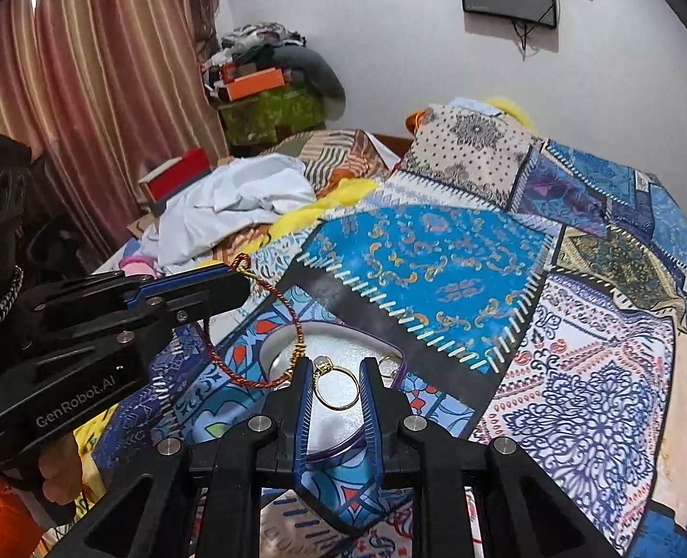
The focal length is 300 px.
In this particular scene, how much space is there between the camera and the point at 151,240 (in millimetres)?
672

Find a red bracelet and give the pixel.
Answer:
(250,347)

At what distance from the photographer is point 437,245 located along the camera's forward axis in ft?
0.952

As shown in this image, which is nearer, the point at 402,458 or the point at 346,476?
the point at 402,458

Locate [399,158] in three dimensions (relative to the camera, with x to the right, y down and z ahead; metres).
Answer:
(0.180, -0.388, 0.882)

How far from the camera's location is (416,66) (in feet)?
3.699

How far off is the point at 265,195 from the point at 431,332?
0.588 meters

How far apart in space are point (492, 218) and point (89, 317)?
0.411 m

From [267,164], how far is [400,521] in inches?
36.45

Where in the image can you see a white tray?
(341, 376)

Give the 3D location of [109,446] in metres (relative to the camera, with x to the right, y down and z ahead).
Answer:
(-0.226, 0.159, 0.182)

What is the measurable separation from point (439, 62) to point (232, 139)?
1211 mm

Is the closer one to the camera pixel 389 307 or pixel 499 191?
pixel 389 307

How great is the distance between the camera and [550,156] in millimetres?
463

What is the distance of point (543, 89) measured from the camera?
848mm

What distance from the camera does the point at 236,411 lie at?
0.643 ft

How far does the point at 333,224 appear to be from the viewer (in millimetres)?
309

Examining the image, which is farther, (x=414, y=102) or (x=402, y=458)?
(x=414, y=102)

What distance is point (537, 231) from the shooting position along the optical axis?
33.7 cm

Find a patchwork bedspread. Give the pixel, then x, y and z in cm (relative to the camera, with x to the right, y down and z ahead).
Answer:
[437, 261], at (9.0, -1.8, 27.6)
